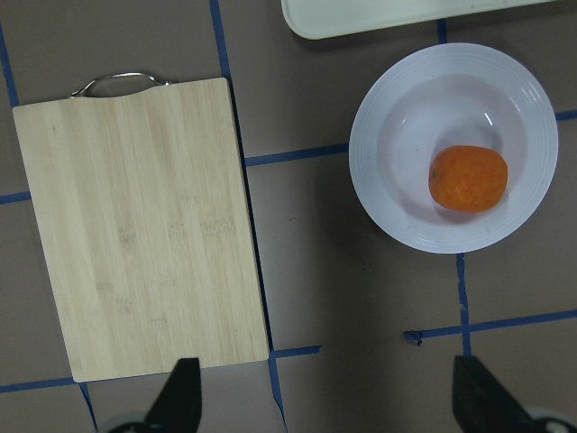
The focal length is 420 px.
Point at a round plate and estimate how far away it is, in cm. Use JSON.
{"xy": [452, 94], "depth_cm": 45.4}
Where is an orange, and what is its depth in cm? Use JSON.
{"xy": [467, 175], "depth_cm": 41.5}
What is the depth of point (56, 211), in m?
0.481
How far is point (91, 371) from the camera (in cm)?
51.1
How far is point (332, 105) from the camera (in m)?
0.470
